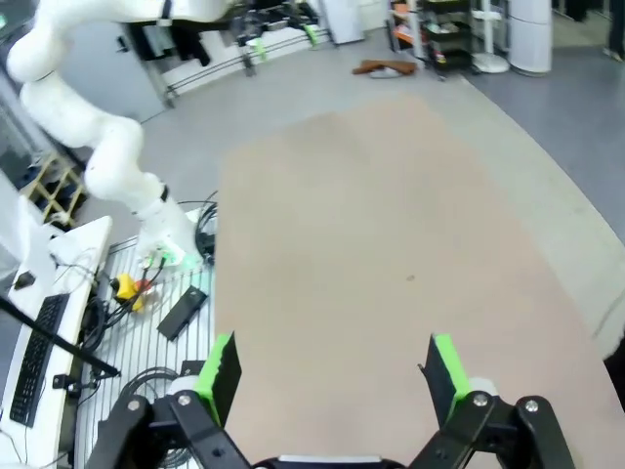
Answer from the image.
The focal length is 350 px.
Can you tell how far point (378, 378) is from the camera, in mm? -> 471mm
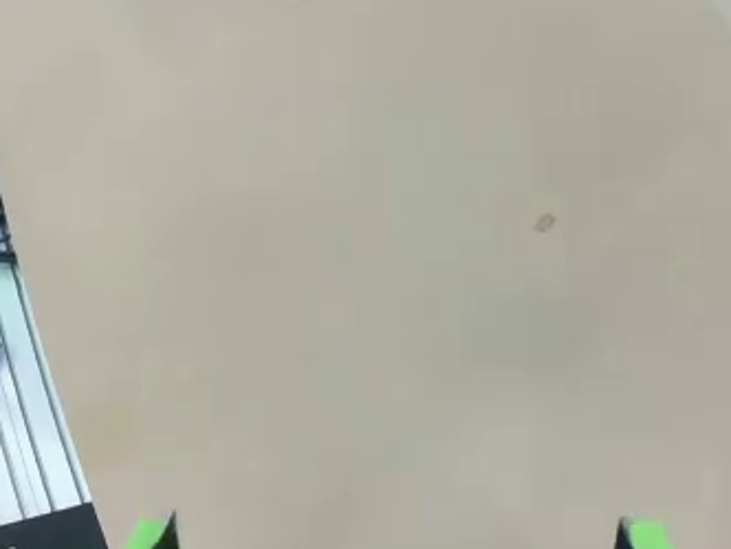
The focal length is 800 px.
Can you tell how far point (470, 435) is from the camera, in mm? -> 473mm
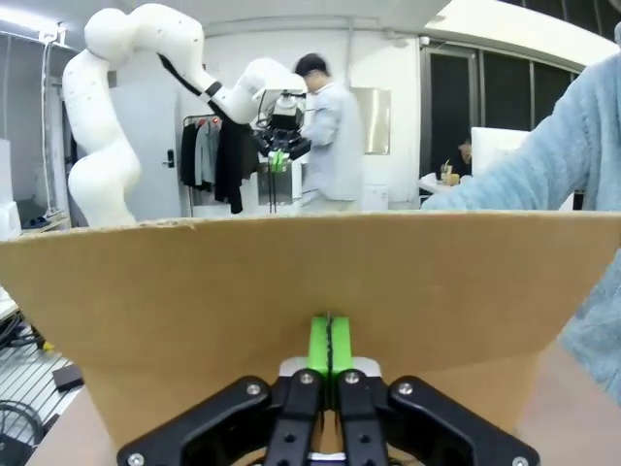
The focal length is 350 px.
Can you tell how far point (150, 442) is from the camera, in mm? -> 75mm
